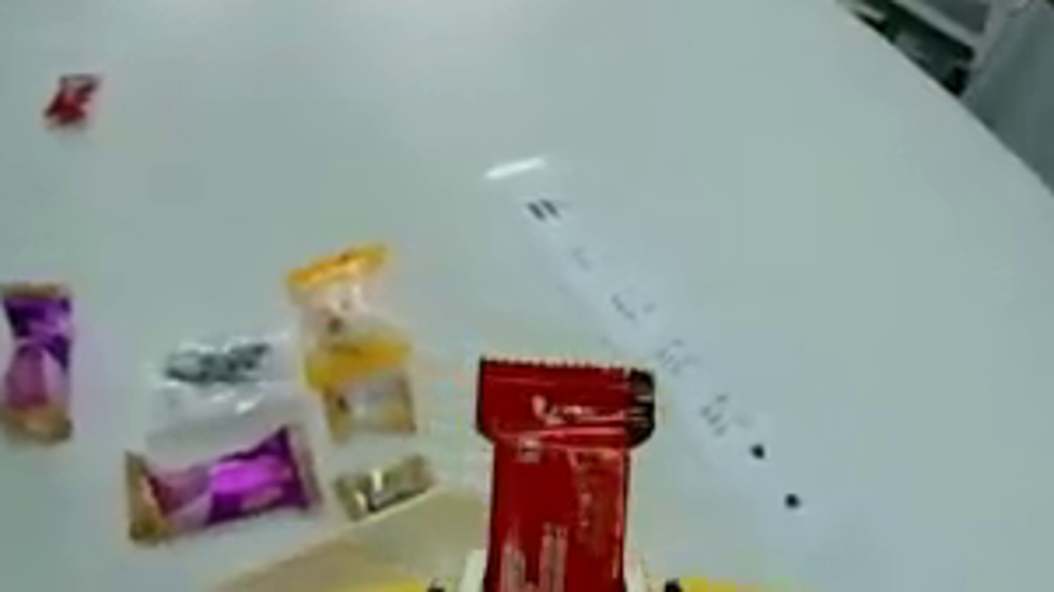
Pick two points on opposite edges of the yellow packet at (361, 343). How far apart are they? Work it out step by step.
Actual size ~ 5.0 cm
Opposite edges: (307, 353), (404, 336)
Size in the image = sqrt((404 - 307)**2 + (353 - 336)**2) = 98 px
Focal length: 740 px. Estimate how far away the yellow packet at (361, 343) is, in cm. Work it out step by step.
Depth = focal length * actual size / size in the image = 740 * 5.0 / 98 = 37.8 cm
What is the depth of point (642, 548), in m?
0.326
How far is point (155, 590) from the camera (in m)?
0.251
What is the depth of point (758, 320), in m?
0.450
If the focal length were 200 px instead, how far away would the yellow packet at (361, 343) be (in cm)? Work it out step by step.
Depth = focal length * actual size / size in the image = 200 * 5.0 / 98 = 10.2 cm
